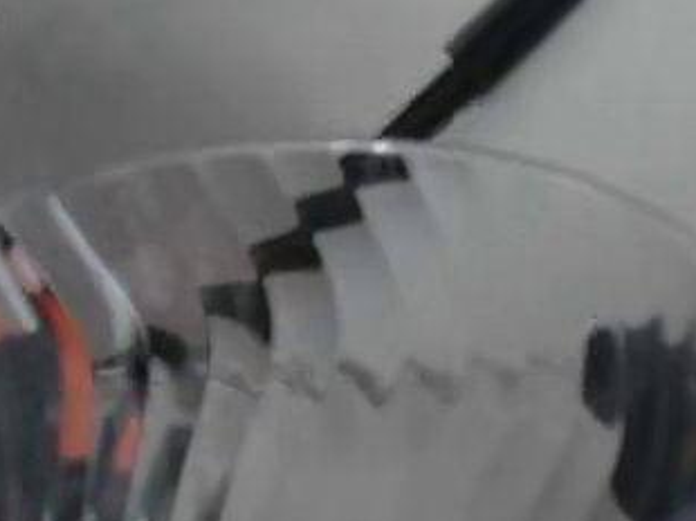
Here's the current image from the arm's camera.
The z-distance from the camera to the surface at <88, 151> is 38.5 inches.
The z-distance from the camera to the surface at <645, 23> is 34.0 inches.
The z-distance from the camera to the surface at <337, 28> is 36.1 inches.
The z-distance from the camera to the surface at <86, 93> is 37.9 inches.
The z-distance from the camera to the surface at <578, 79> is 34.6 inches.
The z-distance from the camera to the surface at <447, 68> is 35.5 inches.
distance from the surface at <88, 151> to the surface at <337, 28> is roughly 7.7 inches
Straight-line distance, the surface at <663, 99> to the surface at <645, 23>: 1.8 inches.
